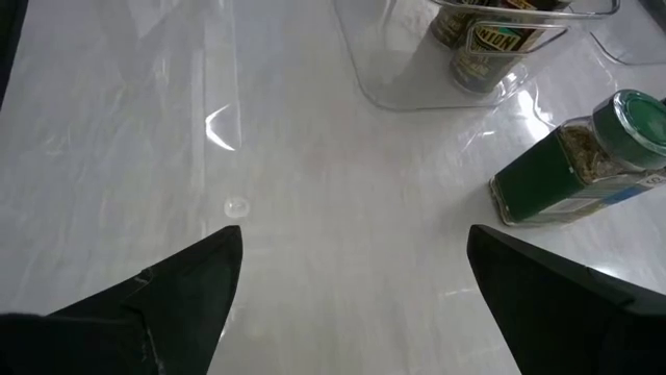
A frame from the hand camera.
gap fingertips the green-lidded cylindrical spice jar @ (447,26) - 29.2 cm
gripper-frame vertical shift to the lid @ (630,116) - up by 2.9 cm
fingertip approach offset of the lid @ (630,116) - 8.2 cm
